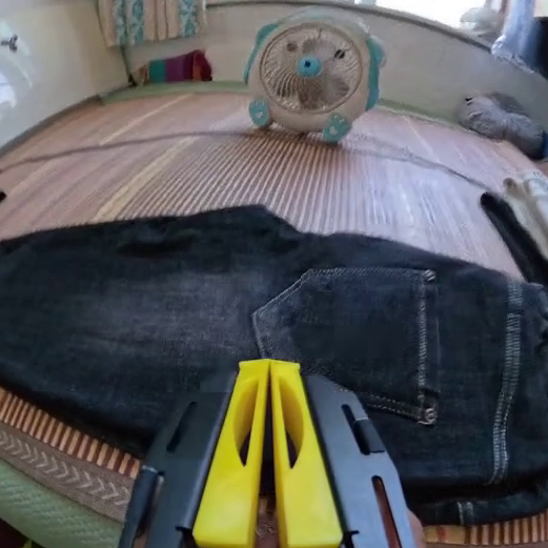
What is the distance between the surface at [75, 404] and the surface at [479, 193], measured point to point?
32.3 inches.

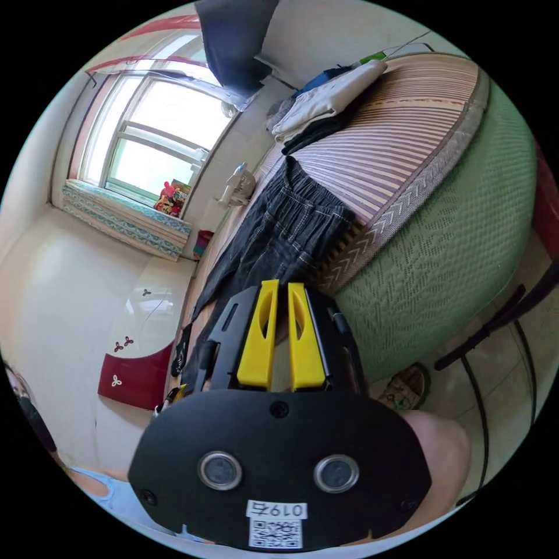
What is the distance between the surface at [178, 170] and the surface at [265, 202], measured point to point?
83.0 inches.

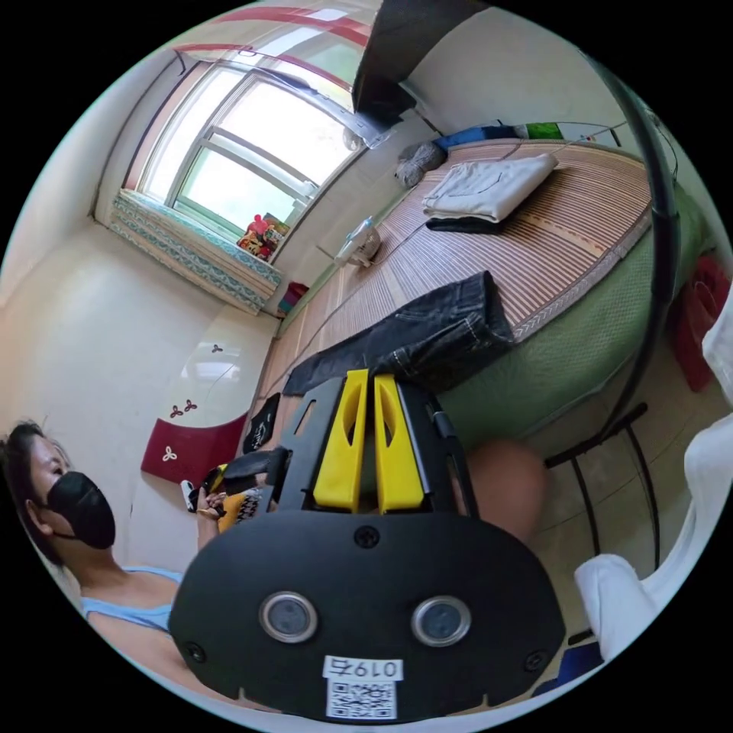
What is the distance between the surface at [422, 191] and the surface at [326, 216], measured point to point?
37.8 inches.

